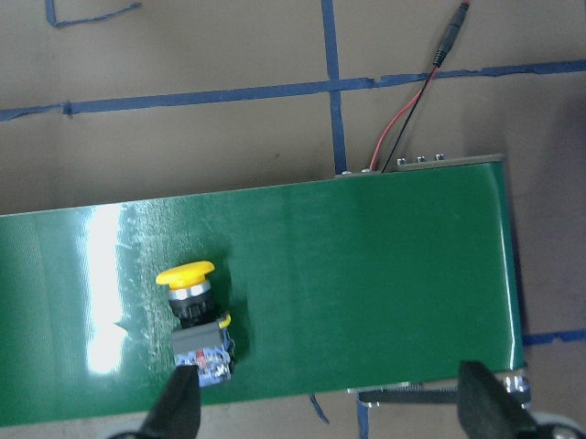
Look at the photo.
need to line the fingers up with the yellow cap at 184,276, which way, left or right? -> left
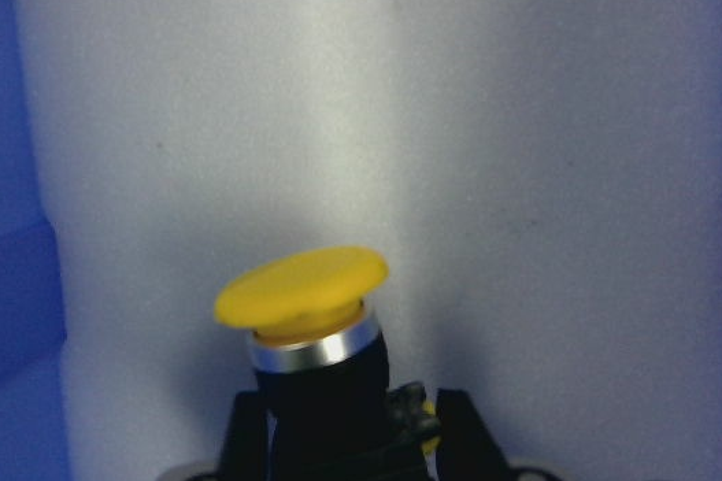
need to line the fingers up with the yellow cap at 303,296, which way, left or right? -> left
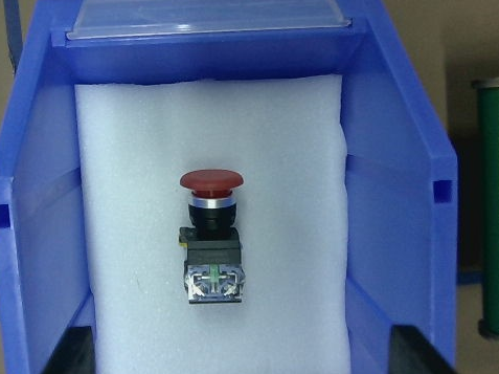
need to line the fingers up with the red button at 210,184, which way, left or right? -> left
